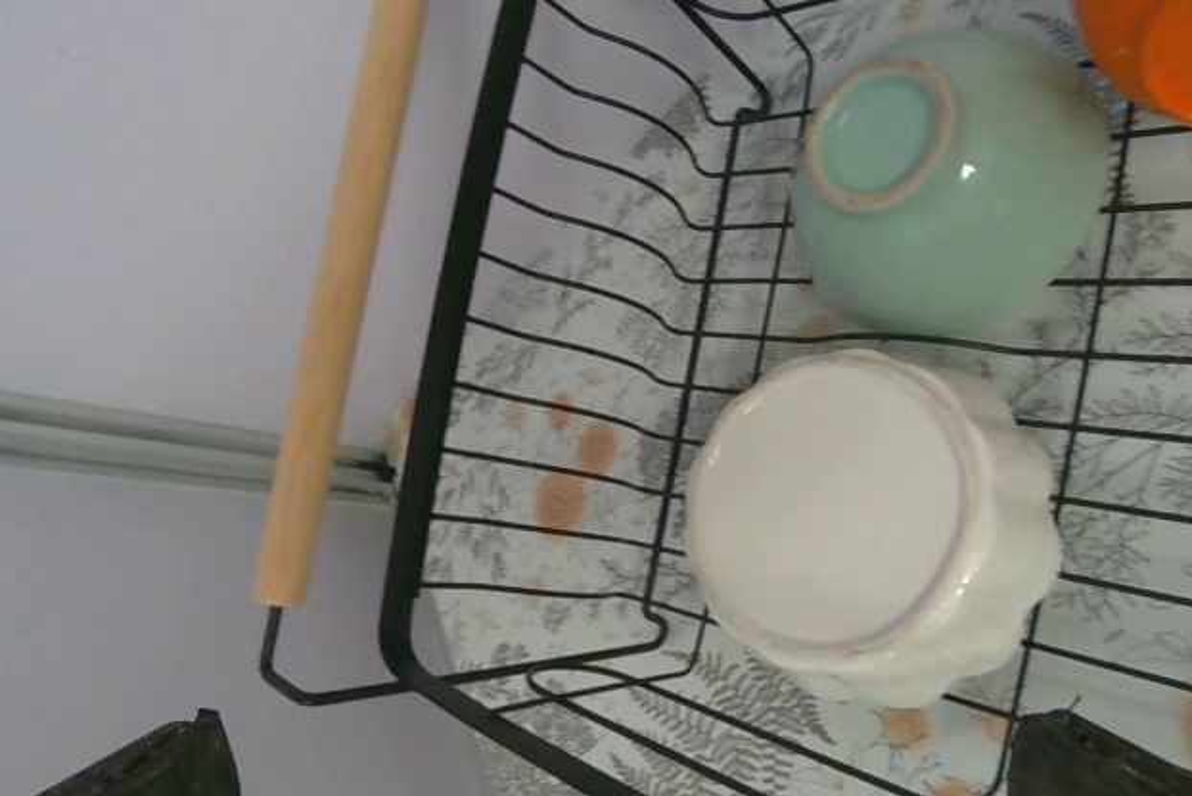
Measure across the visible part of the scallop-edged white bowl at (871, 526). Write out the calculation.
Real span: about 13.5 cm
Edge pixels: (688, 486), (1057, 573)
Span in the image = sqrt((1057 - 688)^2 + (573 - 486)^2) = 379 px
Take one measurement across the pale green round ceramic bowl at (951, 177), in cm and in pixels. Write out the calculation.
Real span: about 10.5 cm
Edge pixels: (802, 154), (1095, 212)
Span in the image = sqrt((1095 - 802)^2 + (212 - 154)^2) = 299 px
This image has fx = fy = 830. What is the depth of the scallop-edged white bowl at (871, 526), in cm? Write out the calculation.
Distance from the camera = focal length * real span / span in the image = 830 * 13.5 / 379 = 29.6 cm
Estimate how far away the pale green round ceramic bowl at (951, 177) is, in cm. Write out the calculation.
Distance from the camera = focal length * real span / span in the image = 830 * 10.5 / 299 = 29.1 cm
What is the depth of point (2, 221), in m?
0.372
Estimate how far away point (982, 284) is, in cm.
29.6
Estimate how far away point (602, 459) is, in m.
0.462
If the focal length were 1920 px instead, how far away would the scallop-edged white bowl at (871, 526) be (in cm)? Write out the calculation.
Distance from the camera = focal length * real span / span in the image = 1920 * 13.5 / 379 = 68.4 cm
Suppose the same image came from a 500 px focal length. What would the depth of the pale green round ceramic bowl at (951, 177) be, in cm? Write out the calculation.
Distance from the camera = focal length * real span / span in the image = 500 * 10.5 / 299 = 17.6 cm
